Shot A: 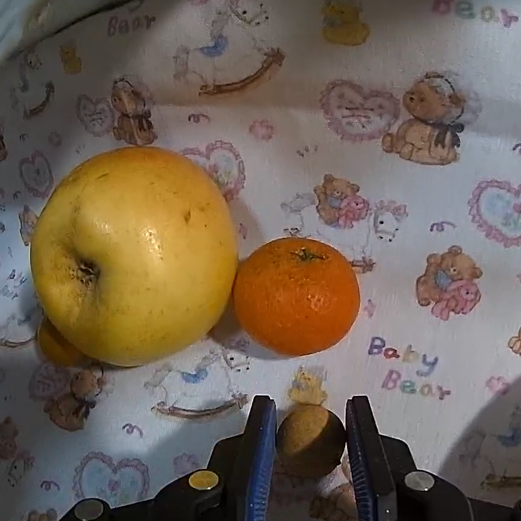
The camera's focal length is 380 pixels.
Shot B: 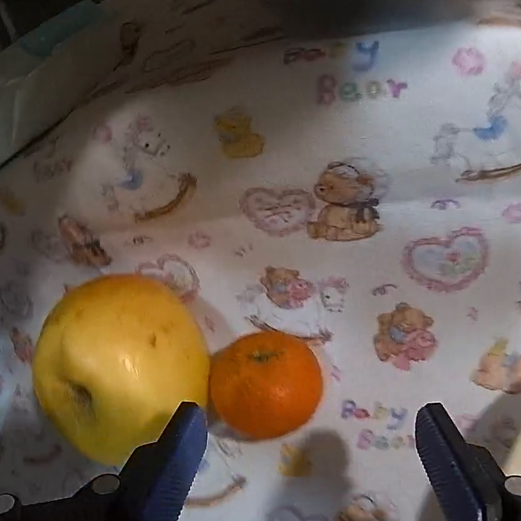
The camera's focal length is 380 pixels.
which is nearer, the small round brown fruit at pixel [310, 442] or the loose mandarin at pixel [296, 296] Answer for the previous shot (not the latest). The closer one is the small round brown fruit.
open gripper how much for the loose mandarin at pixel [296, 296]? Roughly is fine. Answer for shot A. Just about 49 mm.
